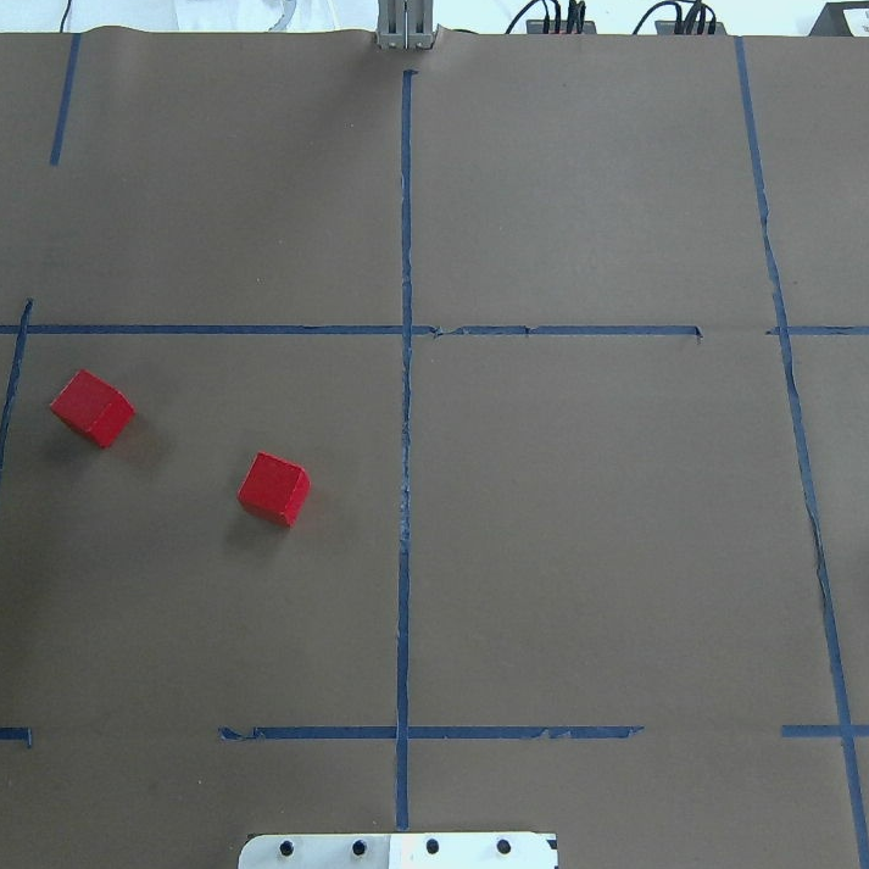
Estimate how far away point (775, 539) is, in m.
0.82
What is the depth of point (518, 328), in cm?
90.1
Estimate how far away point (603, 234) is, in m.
0.94
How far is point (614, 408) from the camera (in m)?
0.86
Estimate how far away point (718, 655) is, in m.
0.79
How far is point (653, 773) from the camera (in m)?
0.74
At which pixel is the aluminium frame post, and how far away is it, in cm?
(405, 22), 99.4 cm
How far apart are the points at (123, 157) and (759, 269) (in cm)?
72.2
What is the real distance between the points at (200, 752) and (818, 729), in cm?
55.0
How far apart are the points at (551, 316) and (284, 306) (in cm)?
28.3
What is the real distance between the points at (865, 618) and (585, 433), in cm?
31.0
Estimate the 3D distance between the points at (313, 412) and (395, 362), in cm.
10.0
